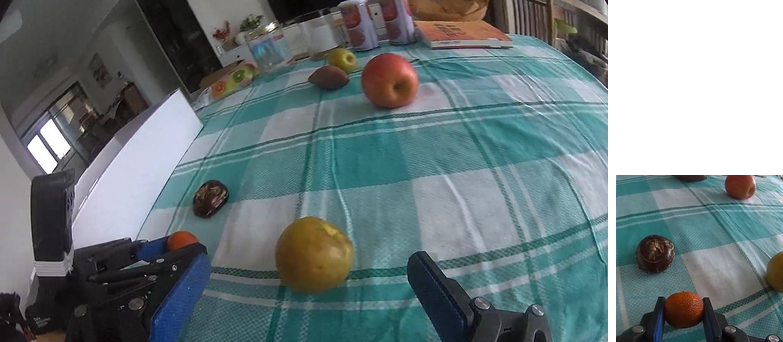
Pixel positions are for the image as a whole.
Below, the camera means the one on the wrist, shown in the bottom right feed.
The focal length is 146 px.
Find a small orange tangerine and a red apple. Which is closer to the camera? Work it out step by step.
Small orange tangerine: at (683, 312), depth: about 9.8 cm
Red apple: at (740, 184), depth: about 24.2 cm
Compare the depths: 9.8 < 24.2
Closer to the camera: small orange tangerine
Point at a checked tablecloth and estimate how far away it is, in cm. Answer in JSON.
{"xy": [708, 230], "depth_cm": 20.5}
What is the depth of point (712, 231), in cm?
20.4
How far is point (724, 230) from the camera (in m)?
0.207
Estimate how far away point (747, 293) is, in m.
0.148
